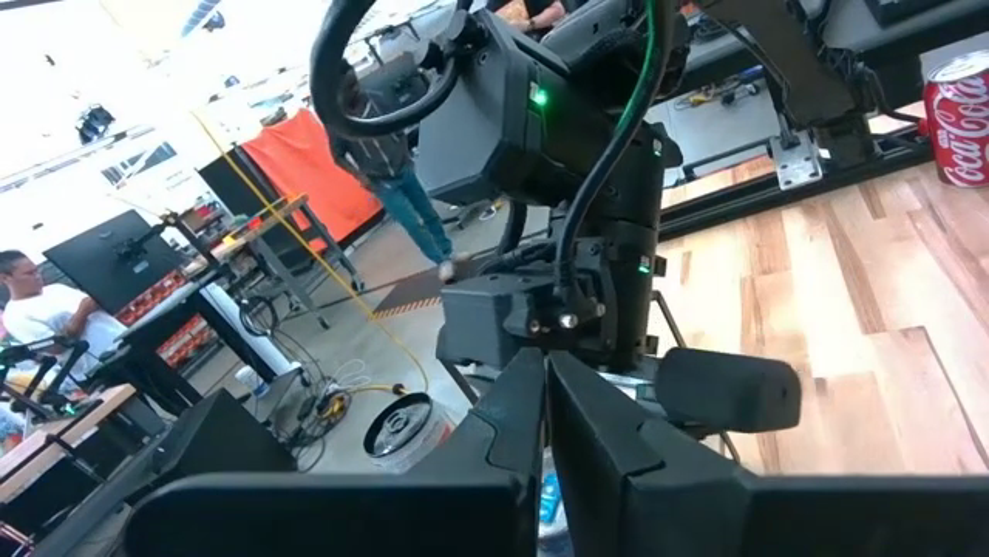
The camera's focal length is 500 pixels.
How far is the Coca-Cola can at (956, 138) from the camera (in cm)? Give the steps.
Actual size ≈ 12.6 cm
Opposite edges: (956, 58), (956, 184)
Size in the image = 184 − 58 = 126 px
Distance from the camera = focal length × actual size / size in the image = 500 × 12.6 / 126 = 50.0 cm
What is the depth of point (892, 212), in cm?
54.9
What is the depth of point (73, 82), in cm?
421.6
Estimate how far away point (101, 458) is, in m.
2.50
